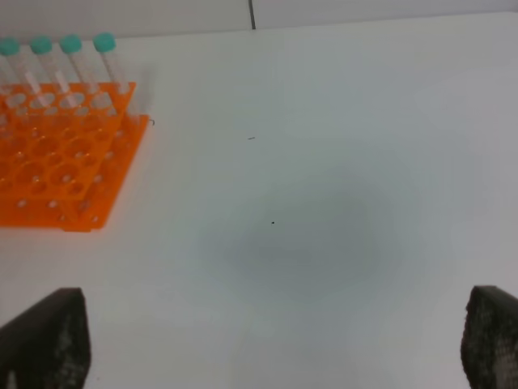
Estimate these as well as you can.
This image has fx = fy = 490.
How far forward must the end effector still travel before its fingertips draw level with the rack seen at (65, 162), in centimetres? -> 35.4
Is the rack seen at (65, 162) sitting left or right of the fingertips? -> left
